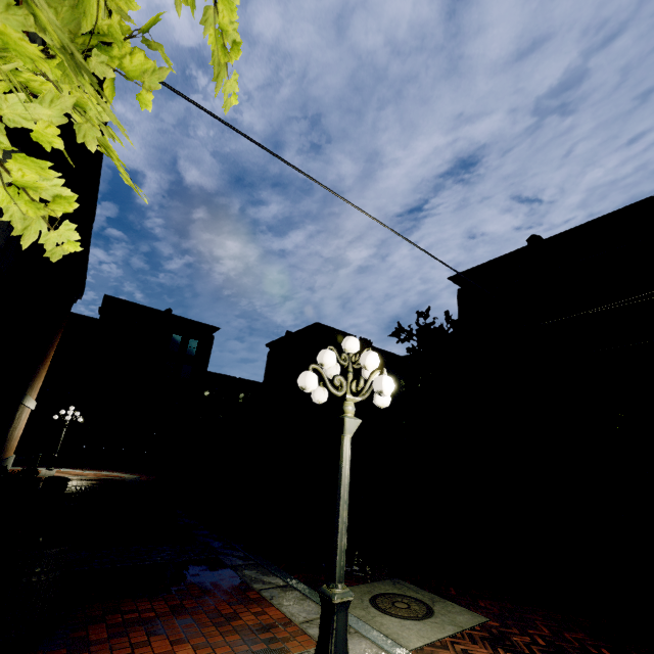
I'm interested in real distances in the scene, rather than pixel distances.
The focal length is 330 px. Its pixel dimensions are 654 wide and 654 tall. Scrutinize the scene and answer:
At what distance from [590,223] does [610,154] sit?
78020mm

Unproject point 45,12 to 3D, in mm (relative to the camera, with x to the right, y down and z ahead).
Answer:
(-537, -599, 624)

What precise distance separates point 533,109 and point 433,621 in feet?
347

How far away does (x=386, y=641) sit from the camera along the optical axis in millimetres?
4203

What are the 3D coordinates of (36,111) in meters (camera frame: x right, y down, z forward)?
(-0.79, -0.59, 0.89)

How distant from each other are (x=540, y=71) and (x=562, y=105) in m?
10.0

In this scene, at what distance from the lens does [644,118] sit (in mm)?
66000

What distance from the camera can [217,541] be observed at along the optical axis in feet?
26.2

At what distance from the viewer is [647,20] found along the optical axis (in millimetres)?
62469

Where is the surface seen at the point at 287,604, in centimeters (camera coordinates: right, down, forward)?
(-60, 424, 500)

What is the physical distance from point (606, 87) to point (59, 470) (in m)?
108

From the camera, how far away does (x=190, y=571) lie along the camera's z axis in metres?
6.02

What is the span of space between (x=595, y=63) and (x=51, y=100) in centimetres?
10546

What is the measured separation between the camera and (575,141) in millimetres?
75000

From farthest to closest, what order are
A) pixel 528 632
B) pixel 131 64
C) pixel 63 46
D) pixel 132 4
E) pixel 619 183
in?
pixel 619 183, pixel 528 632, pixel 131 64, pixel 132 4, pixel 63 46

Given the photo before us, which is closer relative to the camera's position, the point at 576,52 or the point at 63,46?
the point at 63,46

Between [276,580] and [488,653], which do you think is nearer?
[488,653]

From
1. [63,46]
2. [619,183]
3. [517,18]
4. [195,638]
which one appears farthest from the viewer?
[517,18]

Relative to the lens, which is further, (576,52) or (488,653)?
(576,52)

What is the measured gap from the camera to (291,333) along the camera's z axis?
37.9m

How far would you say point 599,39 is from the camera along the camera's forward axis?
68062 mm

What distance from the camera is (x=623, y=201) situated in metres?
70.2

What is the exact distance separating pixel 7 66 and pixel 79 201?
40.2 ft
